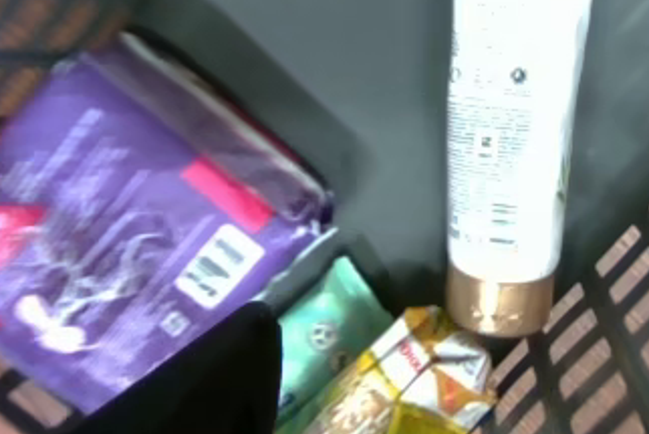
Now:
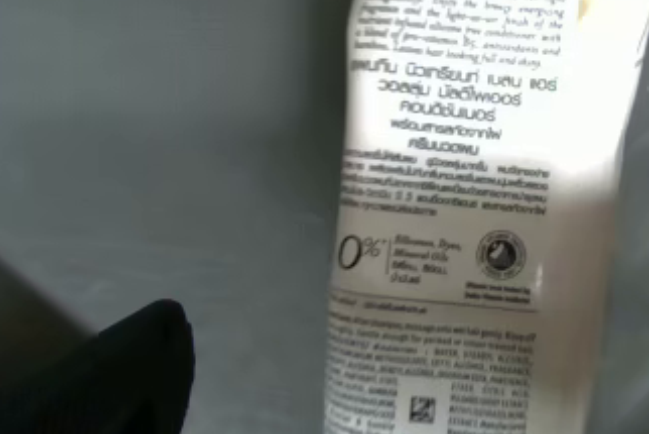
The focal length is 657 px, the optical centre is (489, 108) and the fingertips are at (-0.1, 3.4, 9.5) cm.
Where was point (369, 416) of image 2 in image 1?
[465, 144]
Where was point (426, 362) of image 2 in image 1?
[488, 122]
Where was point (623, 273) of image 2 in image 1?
[607, 105]
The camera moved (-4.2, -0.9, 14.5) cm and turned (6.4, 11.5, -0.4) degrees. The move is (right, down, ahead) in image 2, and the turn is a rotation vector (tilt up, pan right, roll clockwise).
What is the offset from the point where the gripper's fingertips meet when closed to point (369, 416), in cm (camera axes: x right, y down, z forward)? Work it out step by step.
Match in image 1: (465, 144)
Lens distortion: small
Without the rotation = (465, 144) rotated by (-6.4, -11.5, 0.4) degrees = (328, 220)
Parallax in y = 220 - 416 = -196 px
Pixels from centre = 220 - 108 = 112 px
Depth = (focal length * move down - pixels from centre * move ahead) / parallax = (657 * (-0.9) - 112 * 14.5) / (-196) = (-591.3 - 1624) / (-196) = -2215.3 / (-196) = 11.3 cm
Right of the camera = (x - centre x) * depth / focal length = (369 - 489) * 11.3 / 657 = -2.1 cm
Down from the camera = (y - centre y) * depth / focal length = (416 - 108) * 11.3 / 657 = 5.3 cm
Offset = (right, down, depth) - fingertips = (-2.1, 5.3, 11.3) - (-0.1, 3.4, 9.5) = (-2.0, 1.9, 1.8) cm
Between the fingers? no
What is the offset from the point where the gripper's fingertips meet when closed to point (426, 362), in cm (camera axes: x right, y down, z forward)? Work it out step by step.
Match in image 1: (488, 122)
Lens distortion: small
Without the rotation = (488, 122) rotated by (-6.4, -11.5, 0.4) degrees = (353, 197)
Parallax in y = 197 - 362 = -165 px
Pixels from centre = 197 - 108 = 89 px
Depth = (focal length * move down - pixels from centre * move ahead) / parallax = (657 * (-0.9) - 89 * 14.5) / (-165) = (-591.3 - 1290.5) / (-165) = -1881.8 / (-165) = 11.4 cm
Right of the camera = (x - centre x) * depth / focal length = (426 - 489) * 11.4 / 657 = -1.1 cm
Down from the camera = (y - centre y) * depth / focal length = (362 - 108) * 11.4 / 657 = 4.4 cm
Offset = (right, down, depth) - fingertips = (-1.1, 4.4, 11.4) - (-0.1, 3.4, 9.5) = (-1.0, 1.0, 1.9) cm
Between the fingers? maybe
